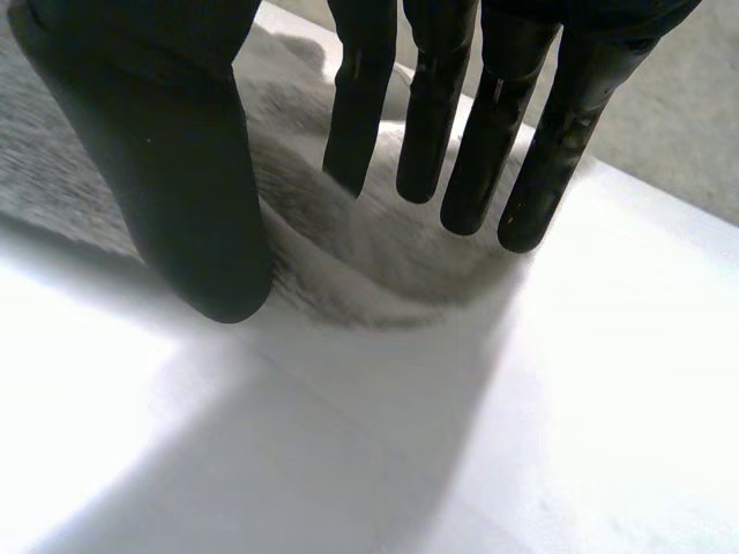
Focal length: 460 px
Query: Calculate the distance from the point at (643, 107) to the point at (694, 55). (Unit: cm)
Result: 6.4 centimetres
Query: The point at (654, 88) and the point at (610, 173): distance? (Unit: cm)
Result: 10.2 centimetres
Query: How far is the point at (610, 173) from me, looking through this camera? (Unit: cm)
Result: 53.2 centimetres
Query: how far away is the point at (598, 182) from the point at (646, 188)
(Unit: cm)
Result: 7.2 centimetres
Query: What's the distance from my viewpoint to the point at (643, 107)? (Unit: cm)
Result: 52.2 centimetres
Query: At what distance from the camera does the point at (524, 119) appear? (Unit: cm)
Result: 57.9 centimetres
